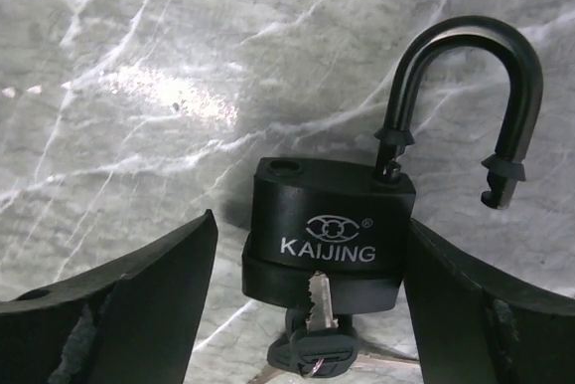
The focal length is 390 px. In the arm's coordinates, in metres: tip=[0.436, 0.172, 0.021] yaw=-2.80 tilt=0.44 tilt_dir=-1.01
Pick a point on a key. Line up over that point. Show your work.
Key: pixel (320, 301)
Spot straight below the gripper: (305, 223)
Gap right in the image: about 0.010 m
Gap up in the image: about -0.011 m
Image right, in the arm's axes = (cos(yaw), sin(yaw)) = (cos(-2.80), sin(-2.80)) = (-0.942, -0.335)
Image up, in the arm's axes = (-sin(yaw), cos(yaw)) = (0.335, -0.942)
Move = gap right * image right + gap up * image up = 0.010 * (-0.942, -0.335) + (-0.011) * (0.335, -0.942) = (-0.013, 0.007) m
Goal = tip + move = (0.436, 0.172) + (-0.013, 0.007) = (0.423, 0.179) m
Length of the move = sqrt((-0.013)^2 + 0.007^2) = 0.015 m
Already lined up (within 0.02 m)? 0.015 < 0.02, so yes
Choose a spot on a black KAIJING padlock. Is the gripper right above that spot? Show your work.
Black KAIJING padlock: pixel (327, 227)
Spot straight below the gripper: (305, 223)
Gap right in the image: about 0.010 m
Gap up in the image: about 0.014 m
Image right, in the arm's axes = (cos(yaw), sin(yaw)) = (cos(-2.80), sin(-2.80)) = (-0.942, -0.335)
Image up, in the arm's axes = (-sin(yaw), cos(yaw)) = (0.335, -0.942)
Move = gap right * image right + gap up * image up = 0.010 * (-0.942, -0.335) + 0.014 * (0.335, -0.942) = (-0.005, -0.017) m
Goal = tip + move = (0.436, 0.172) + (-0.005, -0.017) = (0.431, 0.155) m
Length of the move = sqrt((-0.005)^2 + (-0.017)^2) = 0.018 m
Lined up (within 0.02 m)? 0.018 < 0.02, so yes
